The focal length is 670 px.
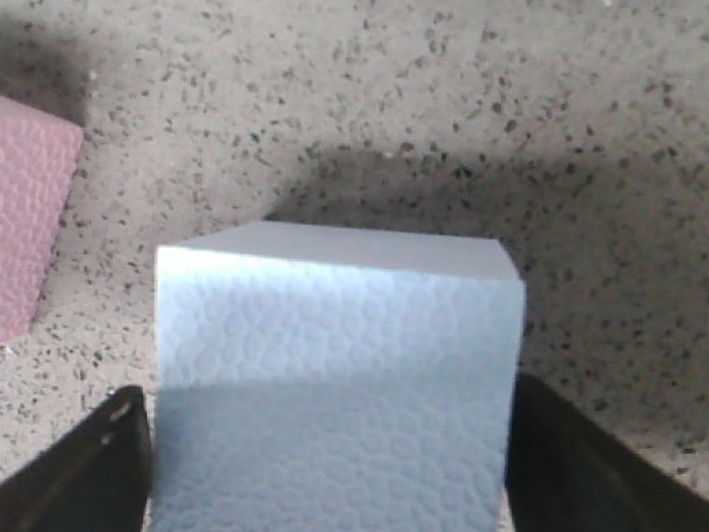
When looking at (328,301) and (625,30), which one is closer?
(328,301)

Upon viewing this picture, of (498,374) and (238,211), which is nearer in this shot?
(498,374)

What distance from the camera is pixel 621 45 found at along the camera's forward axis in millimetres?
152

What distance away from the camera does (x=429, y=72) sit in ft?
0.52

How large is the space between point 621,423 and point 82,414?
13.9 centimetres

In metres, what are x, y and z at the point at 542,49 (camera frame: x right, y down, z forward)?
(0.043, -0.049, 0.155)

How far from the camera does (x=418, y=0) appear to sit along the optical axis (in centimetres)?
15.7

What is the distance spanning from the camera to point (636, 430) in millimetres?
163

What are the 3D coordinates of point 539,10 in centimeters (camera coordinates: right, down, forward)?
(4.2, -5.8, 15.4)

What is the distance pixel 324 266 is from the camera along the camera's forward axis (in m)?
0.10

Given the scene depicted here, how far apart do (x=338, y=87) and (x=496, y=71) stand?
3.7 centimetres

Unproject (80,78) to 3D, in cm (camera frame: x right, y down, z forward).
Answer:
(-7.1, -4.9, 17.1)

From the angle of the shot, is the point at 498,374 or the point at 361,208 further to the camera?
the point at 361,208

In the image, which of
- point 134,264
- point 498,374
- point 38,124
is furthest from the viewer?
point 134,264

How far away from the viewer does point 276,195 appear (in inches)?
6.59

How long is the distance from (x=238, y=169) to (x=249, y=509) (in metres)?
0.09

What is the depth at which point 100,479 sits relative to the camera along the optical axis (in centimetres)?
8.9

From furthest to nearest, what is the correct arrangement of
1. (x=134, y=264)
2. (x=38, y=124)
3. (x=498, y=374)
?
1. (x=134, y=264)
2. (x=38, y=124)
3. (x=498, y=374)

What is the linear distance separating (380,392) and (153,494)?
41 millimetres

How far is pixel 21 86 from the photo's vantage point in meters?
0.17

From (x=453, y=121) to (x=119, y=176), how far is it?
3.42 inches

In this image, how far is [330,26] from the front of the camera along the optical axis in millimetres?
161

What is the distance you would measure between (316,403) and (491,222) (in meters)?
0.07
